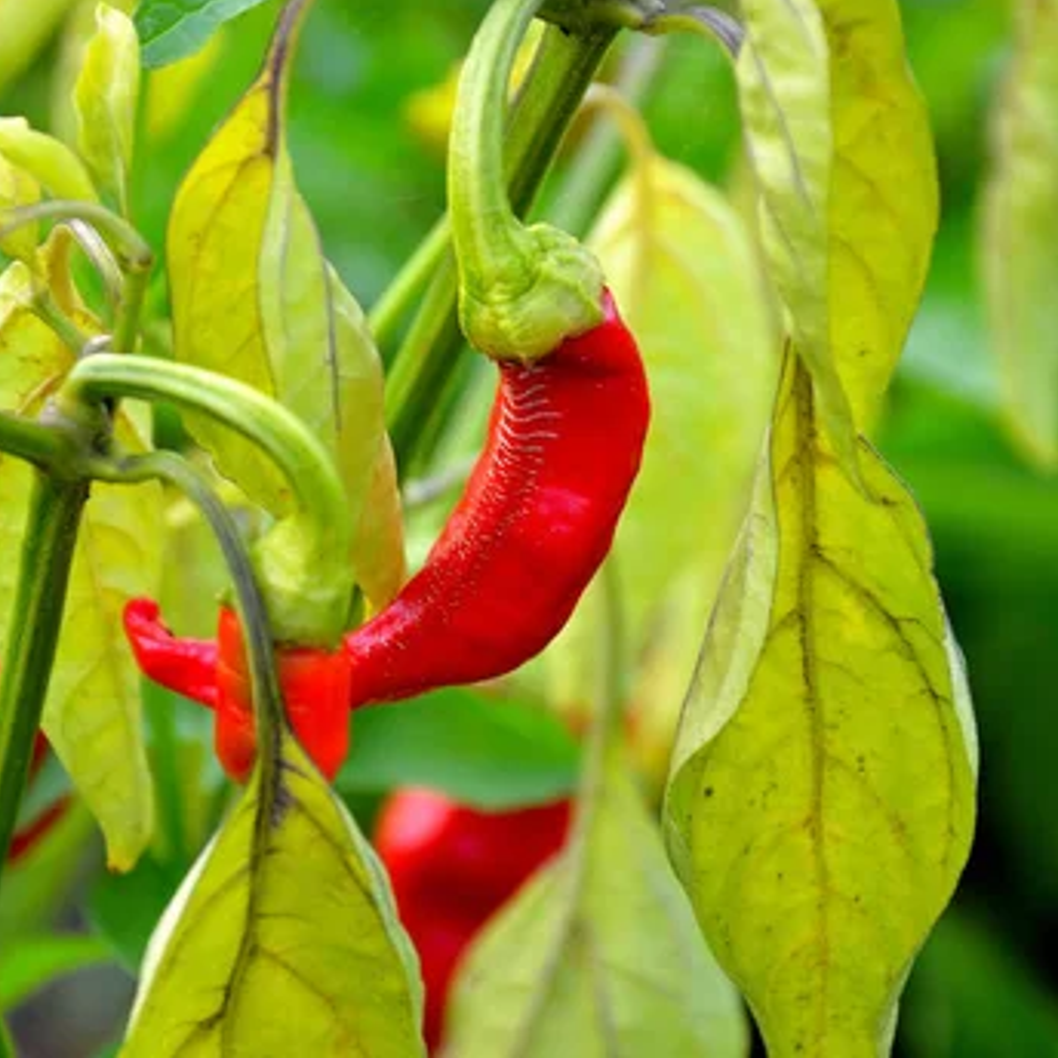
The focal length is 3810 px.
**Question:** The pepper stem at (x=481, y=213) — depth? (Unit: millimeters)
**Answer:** Approximately 448 mm.

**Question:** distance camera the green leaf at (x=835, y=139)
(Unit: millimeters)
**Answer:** Roughly 468 mm.

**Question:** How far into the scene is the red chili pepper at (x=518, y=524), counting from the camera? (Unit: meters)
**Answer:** Approximately 0.466 m.

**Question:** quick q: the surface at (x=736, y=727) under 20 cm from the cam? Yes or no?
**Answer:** no

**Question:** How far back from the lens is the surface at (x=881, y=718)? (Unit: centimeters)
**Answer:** Estimated at 48.2 cm.

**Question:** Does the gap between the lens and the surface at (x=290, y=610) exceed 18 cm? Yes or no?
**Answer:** yes

